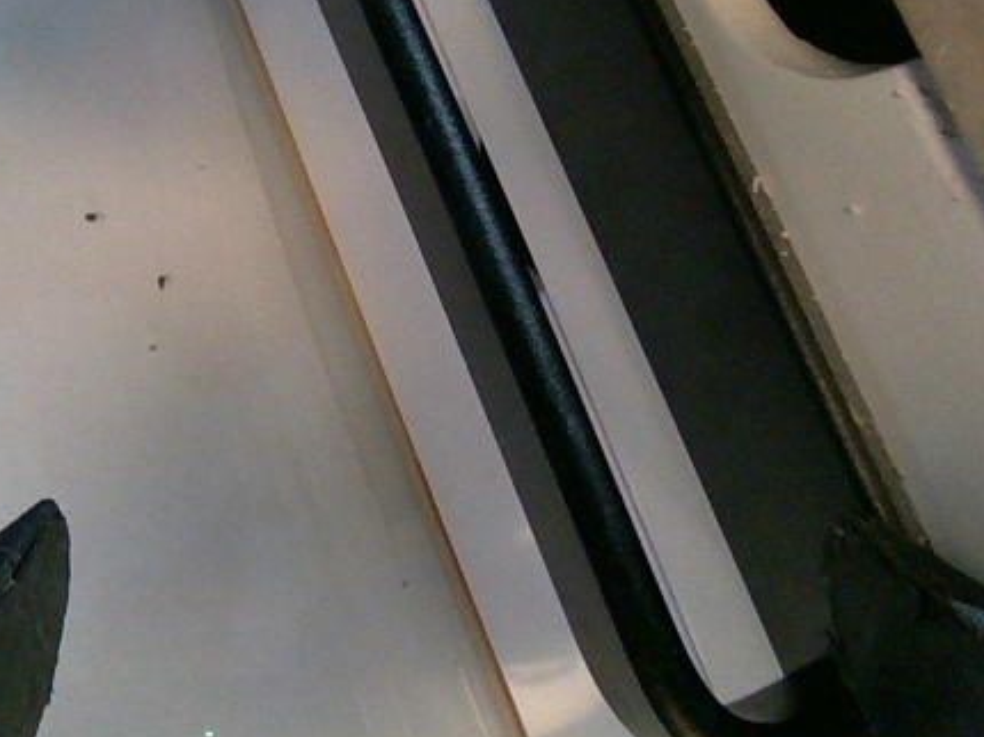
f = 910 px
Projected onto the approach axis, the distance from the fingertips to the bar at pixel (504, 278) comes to 2 centimetres.
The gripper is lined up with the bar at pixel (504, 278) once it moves 1 centimetre right and 2 centimetres up.
